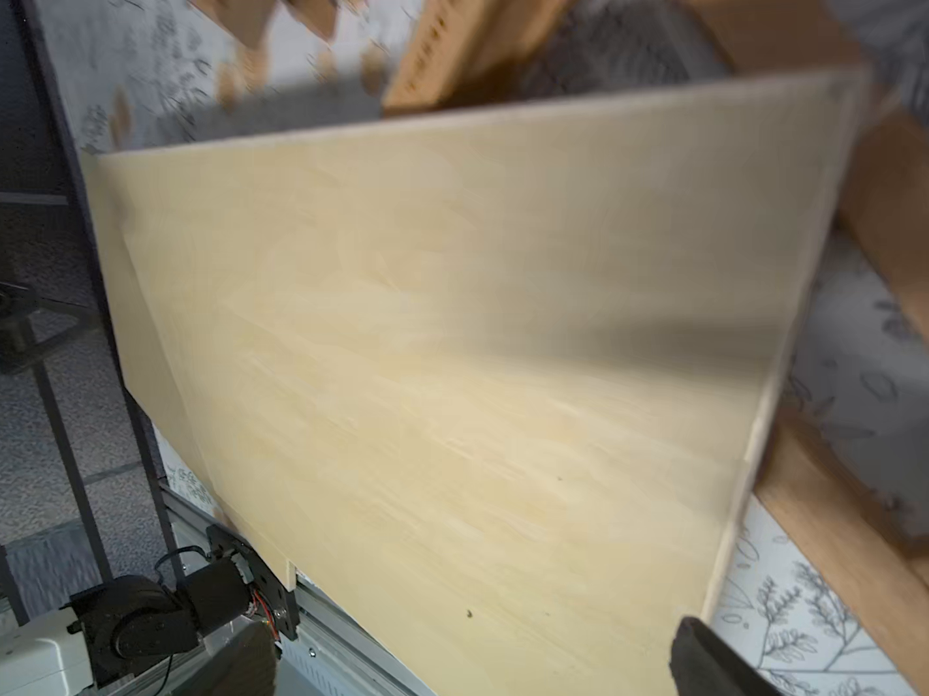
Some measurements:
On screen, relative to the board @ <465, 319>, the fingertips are lower.
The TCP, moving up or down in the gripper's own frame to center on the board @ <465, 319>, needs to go 4.1 centimeters up.
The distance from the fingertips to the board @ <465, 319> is 9.6 centimeters.
